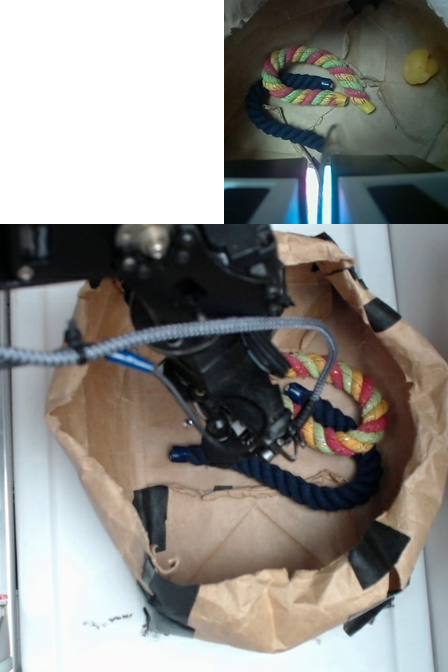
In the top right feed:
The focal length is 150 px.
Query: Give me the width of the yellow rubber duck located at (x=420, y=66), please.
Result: 3.1 cm
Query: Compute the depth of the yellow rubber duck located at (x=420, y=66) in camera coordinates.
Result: 14.0 cm
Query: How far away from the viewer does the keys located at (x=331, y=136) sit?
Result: 18.2 cm
